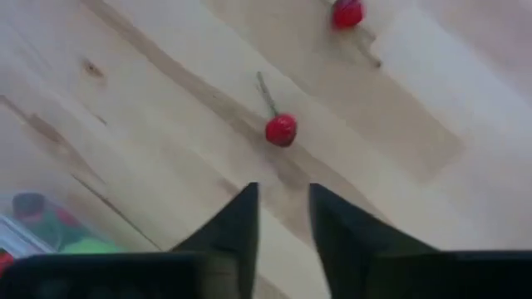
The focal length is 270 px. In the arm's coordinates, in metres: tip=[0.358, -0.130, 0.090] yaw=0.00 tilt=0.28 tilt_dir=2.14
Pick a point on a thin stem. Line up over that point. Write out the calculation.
Thin stem: pixel (267, 95)
Spot straight below the gripper: (299, 157)
Offset right in the picture ≈ -0.024 m
Offset up in the picture ≈ 0.045 m
Picture right, in the arm's axes = (cos(yaw), sin(yaw)) = (cos(0.00), sin(0.00)) = (1.000, 0.000)
Picture up, in the arm's axes = (-sin(yaw), cos(yaw)) = (0.000, 1.000)
Move = offset right * picture right + offset up * picture up = -0.024 * (1.000, 0.000) + 0.045 * (0.000, 1.000) = (-0.024, 0.045) m
Target = tip + move = (0.358, -0.130) + (-0.024, 0.045) = (0.334, -0.085) m
Distance to move = sqrt((-0.024)^2 + 0.045^2) = 0.051 m
Lined up already (within 0.02 m)? 0.051 >= 0.02, so no
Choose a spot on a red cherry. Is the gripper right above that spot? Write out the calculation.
Red cherry: pixel (281, 127)
Spot straight below the gripper: (299, 157)
Offset right in the picture ≈ -0.012 m
Offset up in the picture ≈ 0.023 m
Picture right, in the arm's axes = (cos(yaw), sin(yaw)) = (cos(0.00), sin(0.00)) = (1.000, 0.000)
Picture up, in the arm's axes = (-sin(yaw), cos(yaw)) = (0.000, 1.000)
Move = offset right * picture right + offset up * picture up = -0.012 * (1.000, 0.000) + 0.023 * (0.000, 1.000) = (-0.012, 0.023) m
Target = tip + move = (0.358, -0.130) + (-0.012, 0.023) = (0.346, -0.107) m
Distance to move = sqrt((-0.012)^2 + 0.023^2) = 0.026 m
Lined up (within 0.02 m)? 0.026 >= 0.02, so no
